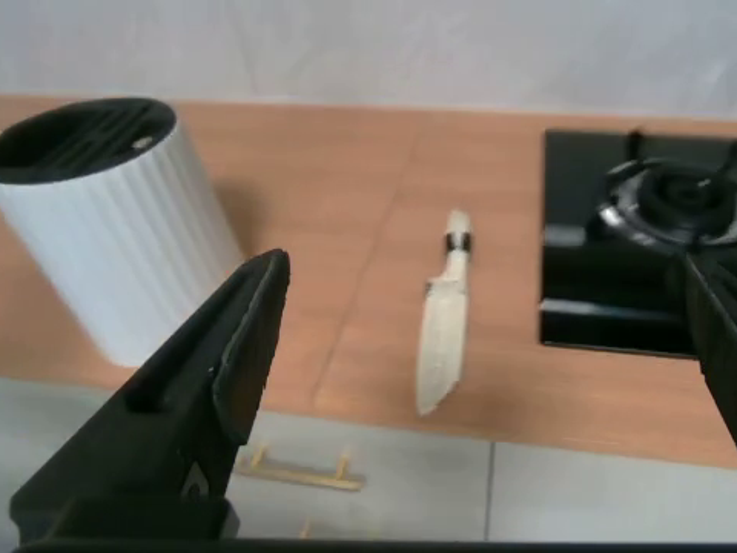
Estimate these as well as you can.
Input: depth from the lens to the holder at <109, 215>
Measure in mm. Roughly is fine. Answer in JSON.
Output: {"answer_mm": 370}
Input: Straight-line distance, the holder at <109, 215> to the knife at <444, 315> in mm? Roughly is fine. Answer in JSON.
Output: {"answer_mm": 280}
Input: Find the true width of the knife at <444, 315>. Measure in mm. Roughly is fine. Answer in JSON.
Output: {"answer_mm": 42}
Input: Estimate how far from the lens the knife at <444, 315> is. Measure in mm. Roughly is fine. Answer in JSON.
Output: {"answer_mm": 470}
